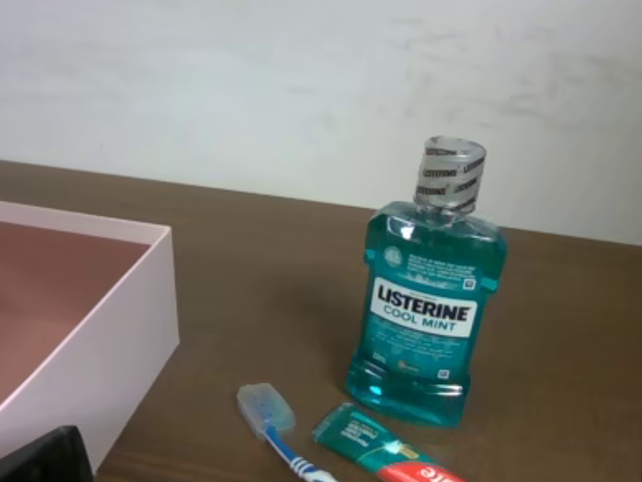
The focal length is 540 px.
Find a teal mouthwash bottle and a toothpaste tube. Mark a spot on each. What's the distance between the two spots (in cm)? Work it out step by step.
Teal mouthwash bottle: pixel (434, 246), depth ≈ 27.7 cm
Toothpaste tube: pixel (349, 433), depth ≈ 31.2 cm
Gap in the image plane ≈ 11.7 cm
Depth gap = 31.2 − 27.7 = 3.5 cm
Straight-line distance = √(gap in the image plane² + depth gap²) = √(11.7² + 3.5²) = 12.2 cm
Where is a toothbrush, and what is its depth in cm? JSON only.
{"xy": [261, 403], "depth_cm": 32.8}
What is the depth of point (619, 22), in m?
0.516
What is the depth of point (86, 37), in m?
0.575
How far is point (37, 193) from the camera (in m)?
0.583
